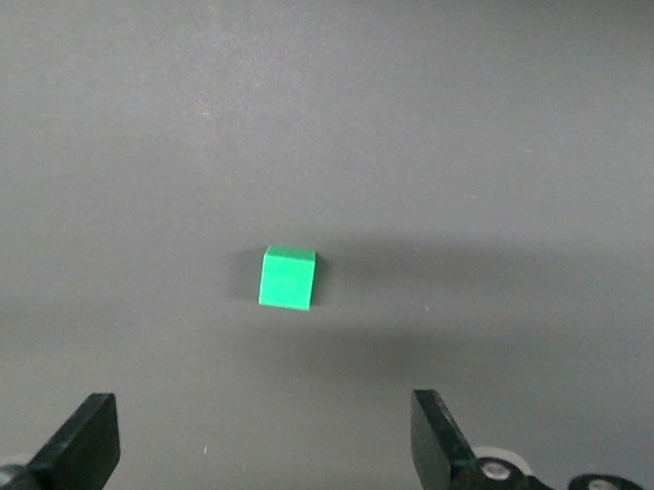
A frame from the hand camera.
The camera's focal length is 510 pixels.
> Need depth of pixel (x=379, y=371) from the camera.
About 0.395 metres
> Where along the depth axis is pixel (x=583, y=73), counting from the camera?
About 0.357 metres
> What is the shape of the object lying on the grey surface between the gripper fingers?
The object is shaped like a cube.
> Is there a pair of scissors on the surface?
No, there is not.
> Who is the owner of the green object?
The photo cannot tell.
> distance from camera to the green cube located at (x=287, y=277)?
About 0.344 metres
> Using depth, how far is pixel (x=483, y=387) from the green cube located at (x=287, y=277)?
About 0.180 metres
